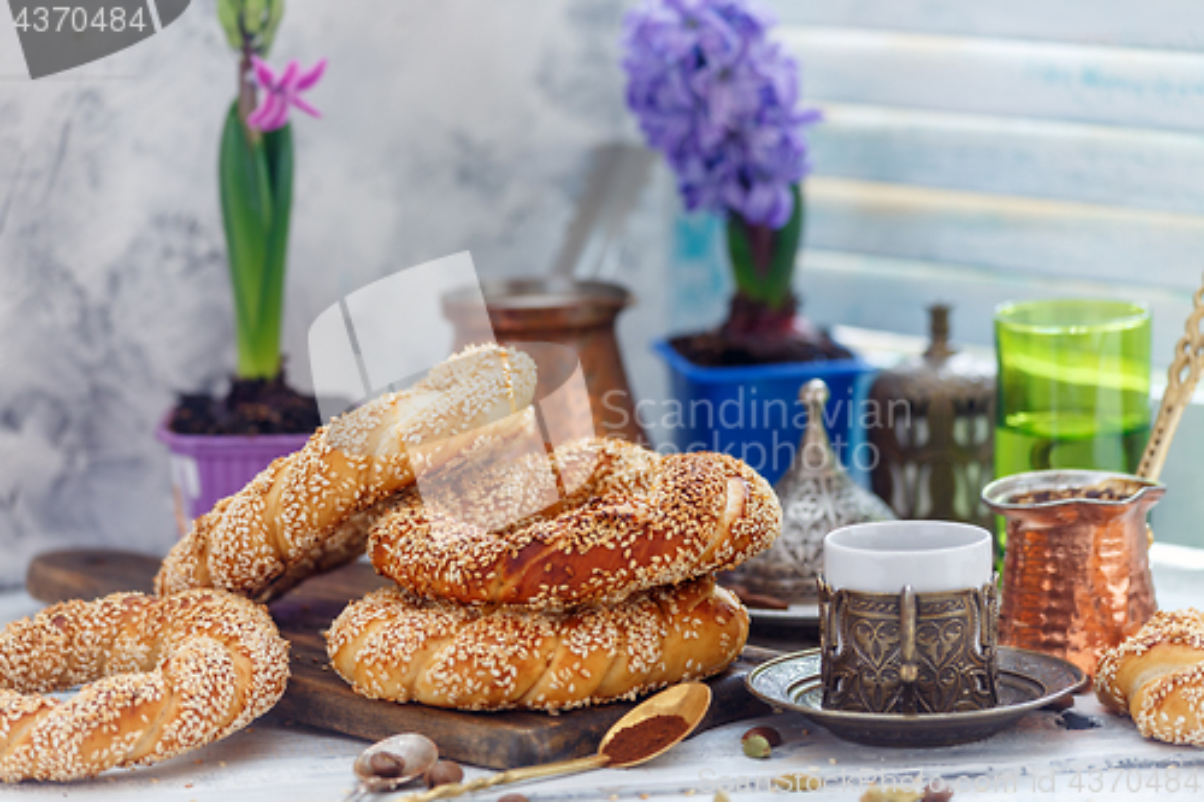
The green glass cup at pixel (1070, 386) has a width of 0.06 metres.
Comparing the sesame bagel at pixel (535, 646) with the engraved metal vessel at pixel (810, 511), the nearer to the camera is the sesame bagel.
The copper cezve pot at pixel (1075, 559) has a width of 0.07 metres.
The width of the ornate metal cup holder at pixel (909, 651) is 0.06 metres.
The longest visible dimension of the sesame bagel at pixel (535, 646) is 0.14 metres.
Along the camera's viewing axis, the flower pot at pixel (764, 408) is 0.99 metres out.
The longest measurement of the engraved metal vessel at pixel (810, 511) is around 0.09 metres.
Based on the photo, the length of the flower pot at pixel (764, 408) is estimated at 0.09 metres.
